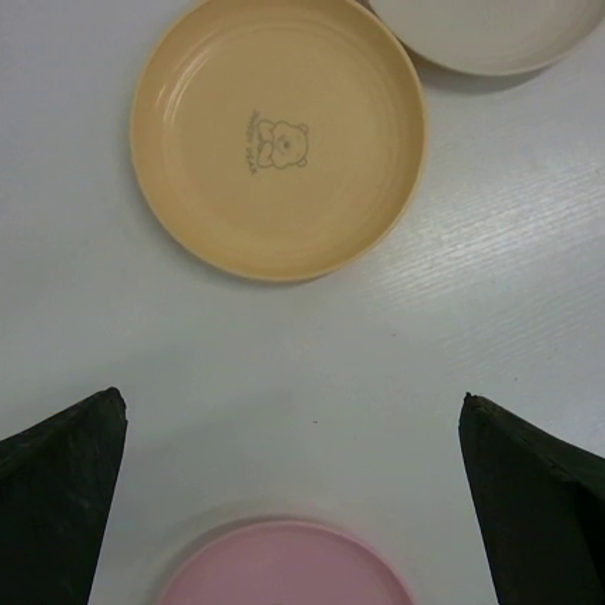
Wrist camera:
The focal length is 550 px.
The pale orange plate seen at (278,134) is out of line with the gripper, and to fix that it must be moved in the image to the right.
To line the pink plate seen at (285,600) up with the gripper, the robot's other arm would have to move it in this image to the right.
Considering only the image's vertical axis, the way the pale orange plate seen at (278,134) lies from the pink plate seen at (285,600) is up.
